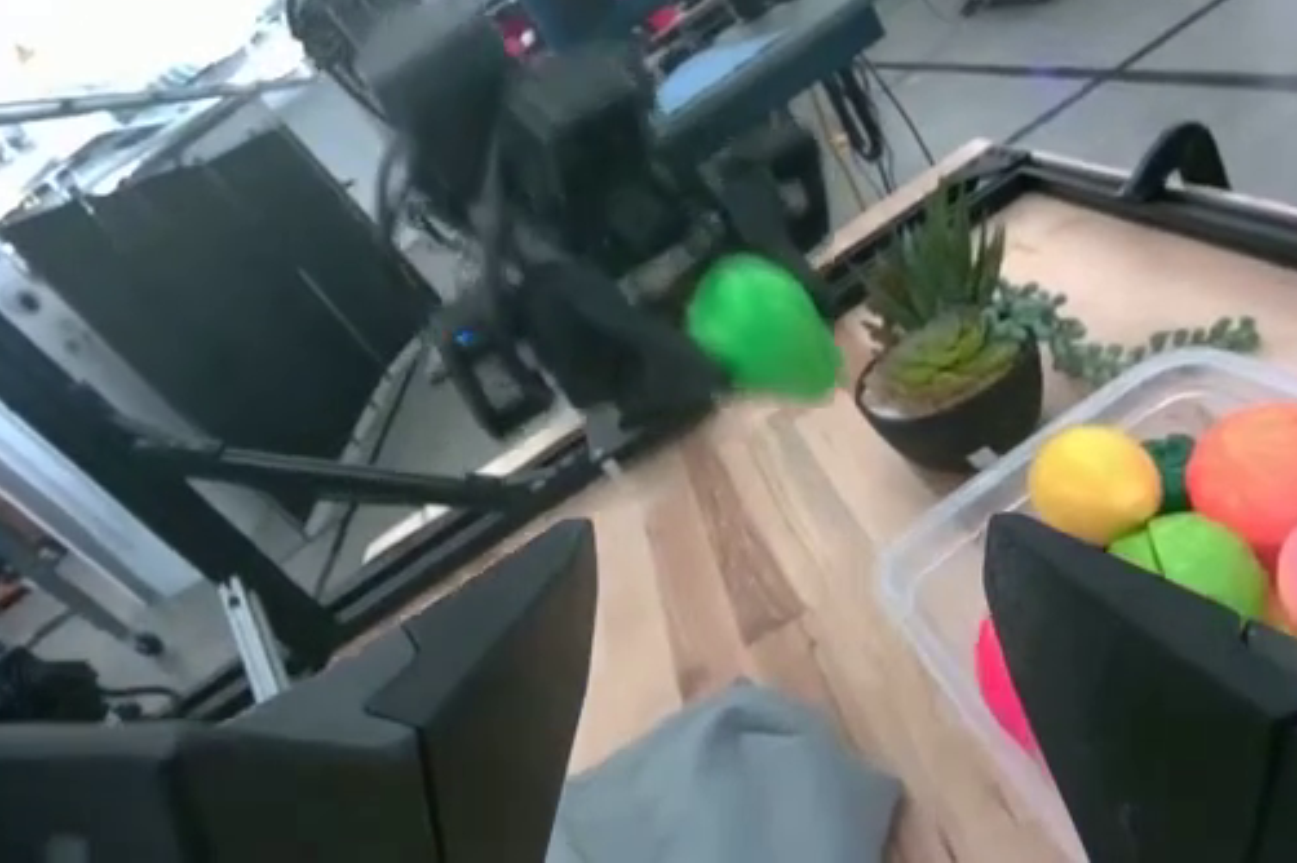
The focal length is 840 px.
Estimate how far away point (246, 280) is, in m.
4.34
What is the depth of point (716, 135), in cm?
105.3
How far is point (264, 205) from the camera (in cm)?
468.3
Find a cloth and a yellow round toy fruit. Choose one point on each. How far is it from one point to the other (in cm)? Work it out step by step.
Cloth: pixel (742, 786), depth ≈ 31.9 cm
Yellow round toy fruit: pixel (1091, 479), depth ≈ 29.4 cm
Offset across the image ≈ 17.1 cm
Depth offset = 31.9 − 29.4 = 2.5 cm
Straight-line distance = √(offset across the image² + depth offset²) = √(17.1² + 2.5²) = 17.3 cm
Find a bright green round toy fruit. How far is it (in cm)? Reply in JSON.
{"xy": [1184, 549], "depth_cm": 26.5}
